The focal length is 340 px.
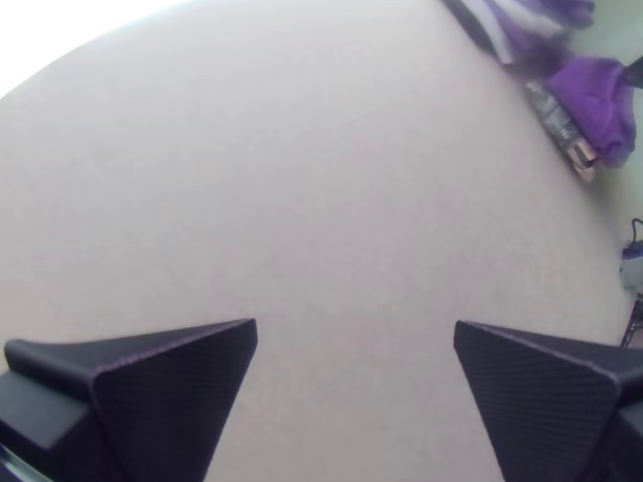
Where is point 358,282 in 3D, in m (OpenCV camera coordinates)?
(0.030, 0.034, 0.276)

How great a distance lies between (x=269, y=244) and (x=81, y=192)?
0.550 ft

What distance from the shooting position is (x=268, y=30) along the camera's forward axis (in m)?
0.308

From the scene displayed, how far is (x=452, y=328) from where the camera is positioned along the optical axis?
0.293 meters

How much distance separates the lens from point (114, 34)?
25.6cm

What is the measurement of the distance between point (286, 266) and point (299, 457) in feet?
0.508

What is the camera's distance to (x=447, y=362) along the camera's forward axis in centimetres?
28.3

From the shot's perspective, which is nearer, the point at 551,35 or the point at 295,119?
the point at 295,119

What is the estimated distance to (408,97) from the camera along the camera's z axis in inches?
13.42

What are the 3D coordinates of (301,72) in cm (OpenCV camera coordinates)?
(-2.2, -16.8, 30.7)

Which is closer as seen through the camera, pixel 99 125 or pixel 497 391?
pixel 497 391

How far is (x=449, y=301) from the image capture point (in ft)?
0.979

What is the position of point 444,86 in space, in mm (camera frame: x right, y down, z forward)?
(148, -193, 366)

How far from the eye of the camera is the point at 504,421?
0.070 meters

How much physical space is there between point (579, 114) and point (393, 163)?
1.065 ft

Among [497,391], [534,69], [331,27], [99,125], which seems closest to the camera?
[497,391]

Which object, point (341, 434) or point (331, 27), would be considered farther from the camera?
point (331, 27)

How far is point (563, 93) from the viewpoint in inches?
14.53

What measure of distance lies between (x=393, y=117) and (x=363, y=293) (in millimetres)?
184

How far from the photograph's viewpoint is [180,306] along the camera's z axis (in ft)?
0.758

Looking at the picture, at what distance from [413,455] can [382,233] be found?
0.207 m

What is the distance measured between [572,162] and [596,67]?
175 millimetres

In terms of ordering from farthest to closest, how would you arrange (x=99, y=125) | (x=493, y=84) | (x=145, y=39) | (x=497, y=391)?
(x=493, y=84) > (x=145, y=39) > (x=99, y=125) > (x=497, y=391)
